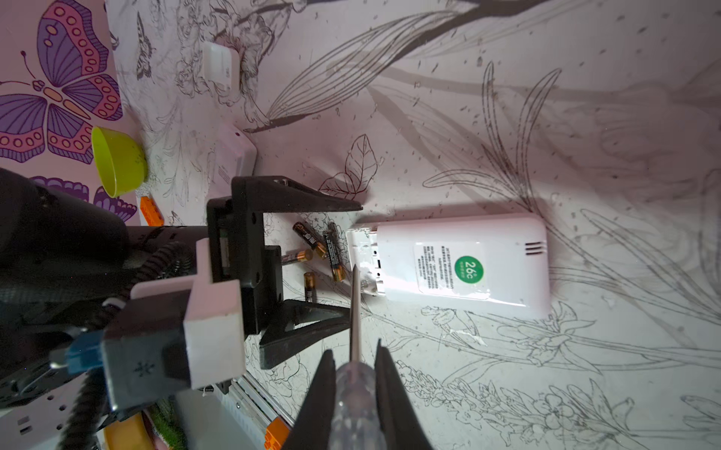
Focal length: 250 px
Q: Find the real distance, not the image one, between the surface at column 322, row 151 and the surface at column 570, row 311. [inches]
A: roughly 7.6 inches
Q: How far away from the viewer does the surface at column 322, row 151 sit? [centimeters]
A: About 21.7 centimeters from the camera.
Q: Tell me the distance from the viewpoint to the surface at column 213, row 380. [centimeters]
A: About 10.2 centimeters from the camera.
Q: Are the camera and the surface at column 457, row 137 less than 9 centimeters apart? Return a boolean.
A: False
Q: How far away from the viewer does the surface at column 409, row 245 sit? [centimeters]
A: Roughly 16.7 centimeters.
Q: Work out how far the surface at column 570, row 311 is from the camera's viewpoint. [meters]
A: Close to 0.139 meters.
